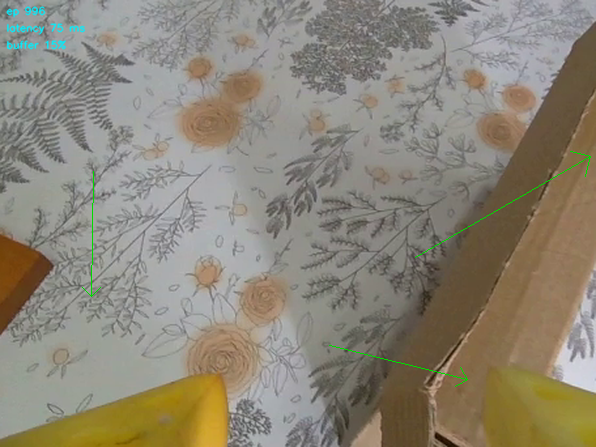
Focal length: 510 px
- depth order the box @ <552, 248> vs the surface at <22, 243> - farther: the surface at <22, 243>
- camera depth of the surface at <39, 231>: 33.4 cm
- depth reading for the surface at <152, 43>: 41.6 cm
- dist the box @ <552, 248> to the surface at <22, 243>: 28.4 cm
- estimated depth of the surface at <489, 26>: 43.4 cm
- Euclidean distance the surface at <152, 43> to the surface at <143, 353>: 25.0 cm
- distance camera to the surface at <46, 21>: 42.7 cm
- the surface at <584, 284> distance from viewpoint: 16.4 cm
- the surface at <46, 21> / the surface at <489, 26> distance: 37.4 cm
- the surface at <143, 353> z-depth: 29.7 cm
